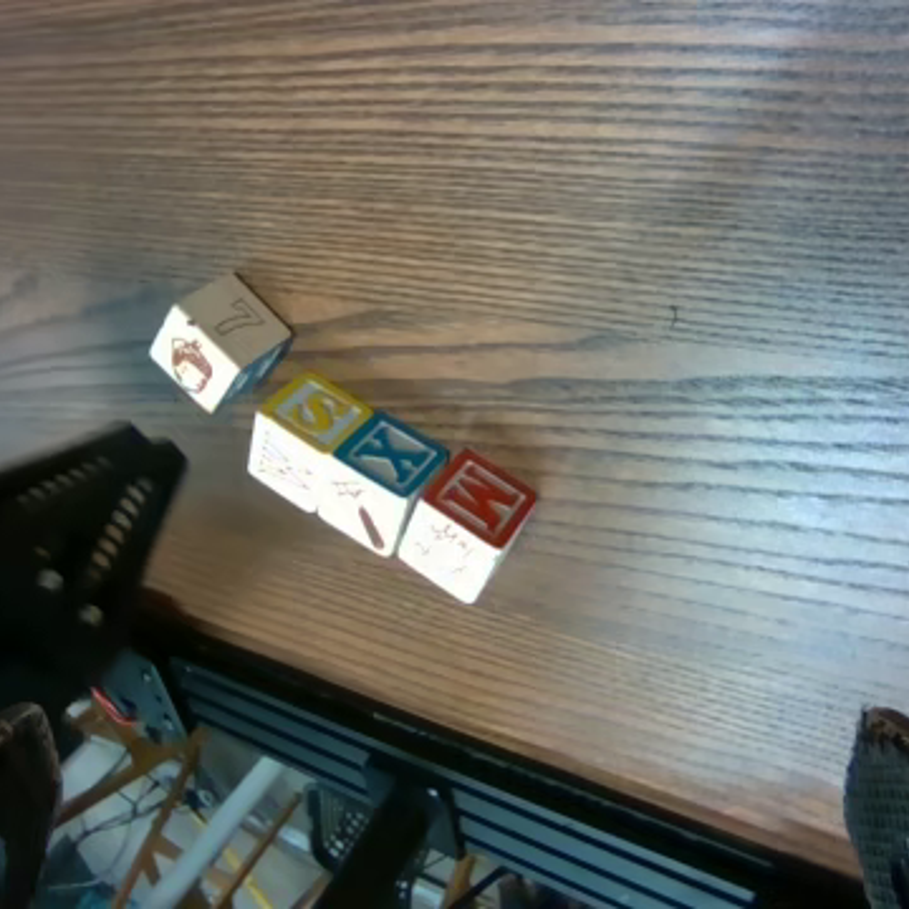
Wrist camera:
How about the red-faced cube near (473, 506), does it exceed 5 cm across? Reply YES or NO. NO
